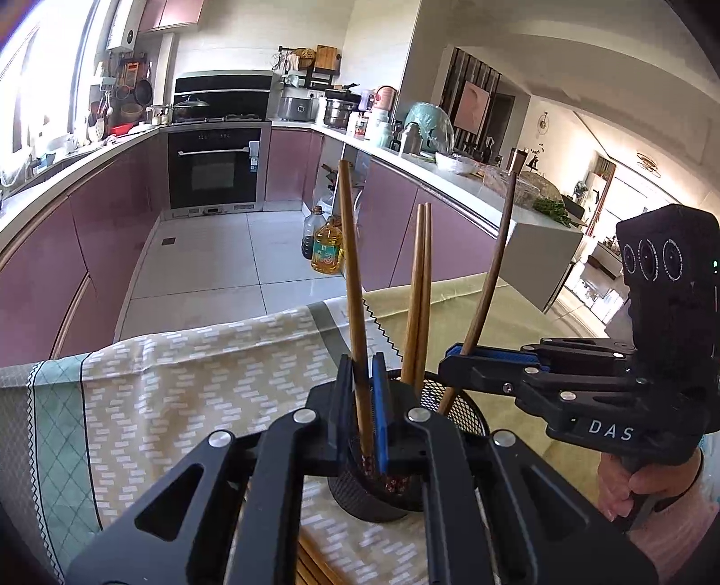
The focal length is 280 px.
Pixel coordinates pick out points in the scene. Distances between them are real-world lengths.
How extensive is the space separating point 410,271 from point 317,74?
229.4 cm

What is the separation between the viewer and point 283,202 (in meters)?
2.276

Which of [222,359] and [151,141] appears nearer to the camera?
[222,359]

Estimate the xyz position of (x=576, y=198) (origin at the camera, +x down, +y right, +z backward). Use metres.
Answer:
(-2.099, 4.868, -4.632)

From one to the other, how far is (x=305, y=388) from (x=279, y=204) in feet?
7.512

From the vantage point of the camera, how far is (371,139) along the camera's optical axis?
1.401m

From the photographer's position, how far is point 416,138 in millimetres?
1177

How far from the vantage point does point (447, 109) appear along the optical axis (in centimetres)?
281.8

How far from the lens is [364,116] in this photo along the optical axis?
5.173 ft

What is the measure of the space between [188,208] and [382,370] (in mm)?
2397

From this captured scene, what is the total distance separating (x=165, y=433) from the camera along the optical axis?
165 millimetres

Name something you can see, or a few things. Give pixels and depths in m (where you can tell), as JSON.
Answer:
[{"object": "patterned tablecloth", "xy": [180, 382], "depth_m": 0.204}, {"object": "wooden chopstick", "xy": [353, 270]}, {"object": "black mesh cup", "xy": [467, 407]}]

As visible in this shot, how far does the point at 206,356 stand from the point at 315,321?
12.5 cm

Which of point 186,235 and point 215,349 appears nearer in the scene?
point 215,349

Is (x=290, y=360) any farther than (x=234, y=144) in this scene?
No

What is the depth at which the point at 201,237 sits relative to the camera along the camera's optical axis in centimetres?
174.4

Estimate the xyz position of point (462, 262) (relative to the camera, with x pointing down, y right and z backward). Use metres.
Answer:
(-0.088, 0.308, -0.806)

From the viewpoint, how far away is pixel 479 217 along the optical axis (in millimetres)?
723
